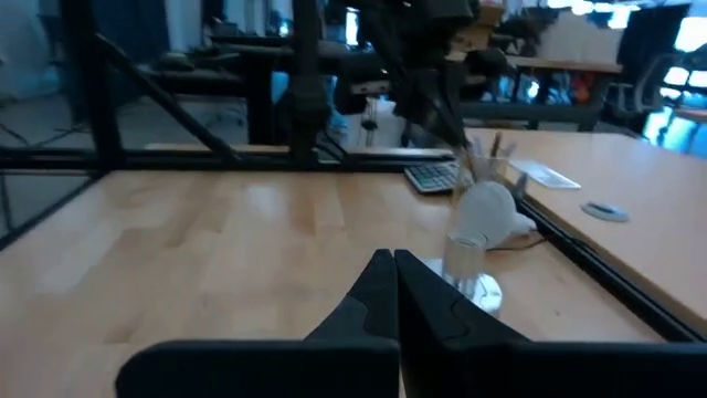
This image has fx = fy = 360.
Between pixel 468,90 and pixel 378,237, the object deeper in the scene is pixel 378,237.
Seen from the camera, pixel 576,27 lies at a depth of 2295 millimetres.
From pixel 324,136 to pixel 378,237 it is 317 millimetres.
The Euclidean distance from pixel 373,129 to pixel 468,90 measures 1044 millimetres.
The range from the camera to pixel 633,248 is 532 millimetres.
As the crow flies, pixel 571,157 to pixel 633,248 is 489 millimetres.
